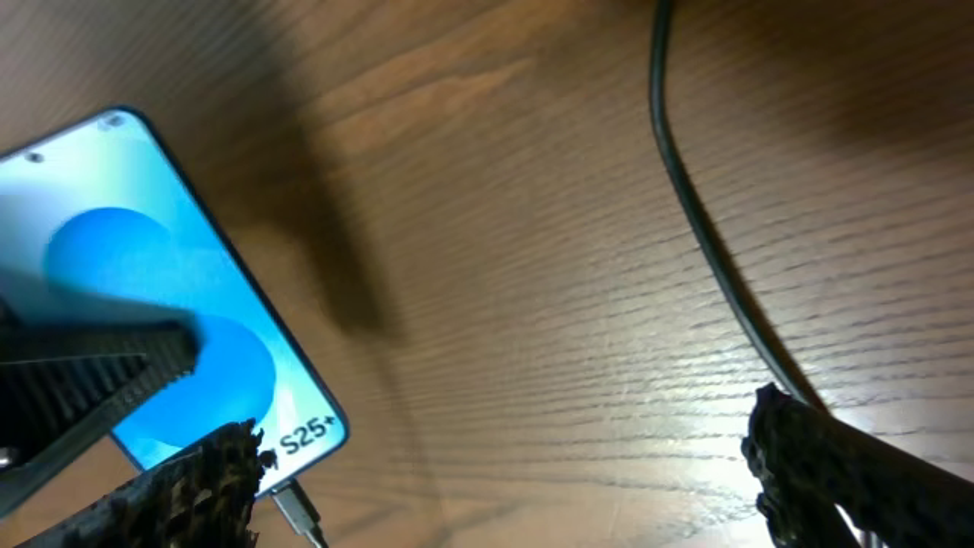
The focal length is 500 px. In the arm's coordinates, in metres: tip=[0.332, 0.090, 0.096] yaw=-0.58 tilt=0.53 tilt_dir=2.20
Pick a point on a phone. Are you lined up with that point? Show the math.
Phone: at (113, 236)
Spot straight below the gripper: (621, 303)
Offset right in the picture ≈ -0.151 m
Offset up in the picture ≈ 0.026 m
Picture right, in the arm's axes = (cos(yaw), sin(yaw)) = (cos(-0.58), sin(-0.58)) = (0.836, -0.548)
Picture up, in the arm's axes = (-sin(yaw), cos(yaw)) = (0.548, 0.836)
Move = offset right · picture right + offset up · picture up = -0.151 · (0.836, -0.548) + 0.026 · (0.548, 0.836) = (-0.112, 0.104) m
Goal = tip + move = (0.332, 0.090) + (-0.112, 0.104) = (0.220, 0.194) m
Distance to move = √((-0.112)² + 0.104²) = 0.153 m
Lined up (within 0.02 m)? 0.153 ≥ 0.02, so no
